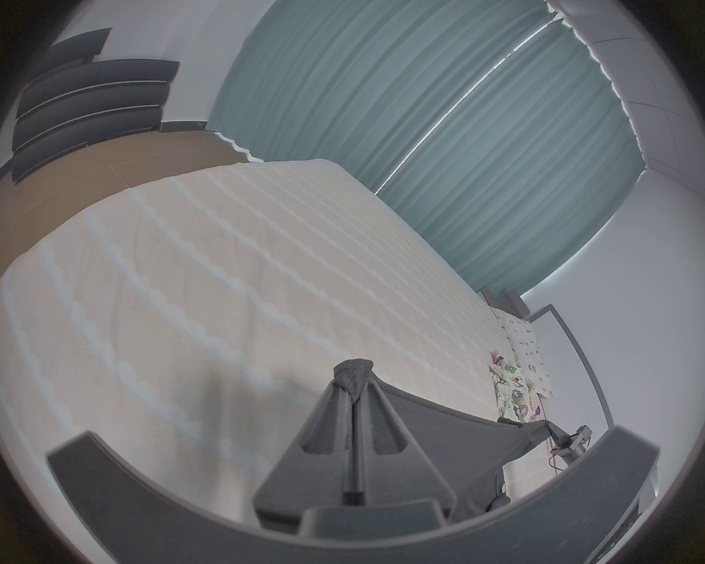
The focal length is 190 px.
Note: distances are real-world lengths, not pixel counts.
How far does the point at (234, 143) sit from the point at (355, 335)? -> 201.0 centimetres.
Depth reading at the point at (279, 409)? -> 16.3 centimetres.
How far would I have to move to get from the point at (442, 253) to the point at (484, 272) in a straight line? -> 47.0 centimetres.
